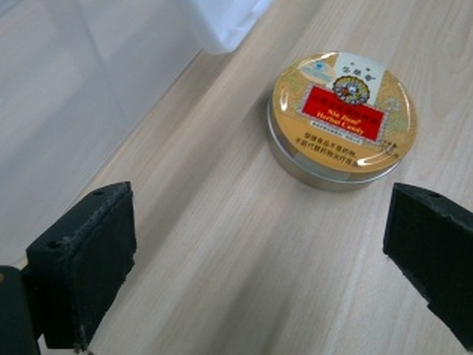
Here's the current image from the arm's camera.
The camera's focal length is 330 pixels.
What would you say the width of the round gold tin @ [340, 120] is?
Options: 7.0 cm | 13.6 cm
7.0 cm
